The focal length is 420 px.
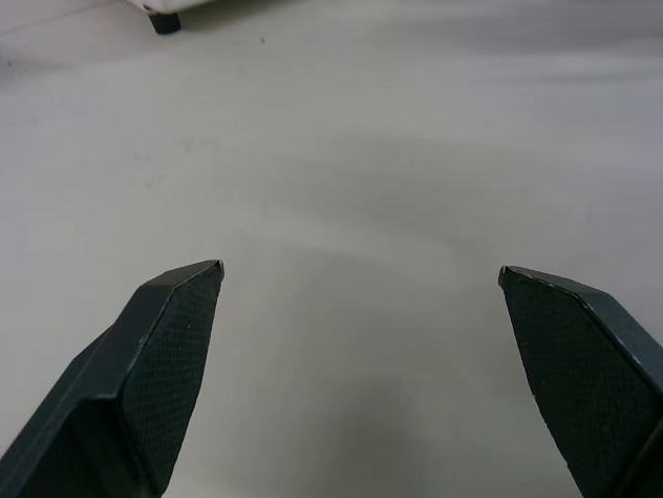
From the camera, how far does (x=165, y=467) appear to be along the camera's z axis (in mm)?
67

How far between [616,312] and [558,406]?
0.79 inches

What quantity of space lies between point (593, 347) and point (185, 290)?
0.235 ft

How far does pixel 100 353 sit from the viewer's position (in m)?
0.061

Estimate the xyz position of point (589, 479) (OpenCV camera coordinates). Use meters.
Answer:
(0.042, 0.038, 0.067)

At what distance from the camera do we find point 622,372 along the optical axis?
0.201ft

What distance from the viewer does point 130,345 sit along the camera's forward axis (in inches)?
2.42

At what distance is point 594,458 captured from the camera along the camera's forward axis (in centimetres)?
6.6

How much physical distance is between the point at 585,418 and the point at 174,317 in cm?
7.2

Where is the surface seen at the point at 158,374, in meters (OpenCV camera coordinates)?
(-0.027, 0.020, 0.065)

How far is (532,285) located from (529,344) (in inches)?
0.49

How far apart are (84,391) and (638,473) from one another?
79mm

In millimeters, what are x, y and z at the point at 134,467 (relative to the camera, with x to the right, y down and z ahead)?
(-30, 33, 62)

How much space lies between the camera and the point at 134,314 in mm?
67

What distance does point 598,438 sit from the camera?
65 millimetres

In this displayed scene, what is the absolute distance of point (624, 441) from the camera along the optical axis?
60 mm

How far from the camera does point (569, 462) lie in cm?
7.1

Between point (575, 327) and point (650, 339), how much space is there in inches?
0.43
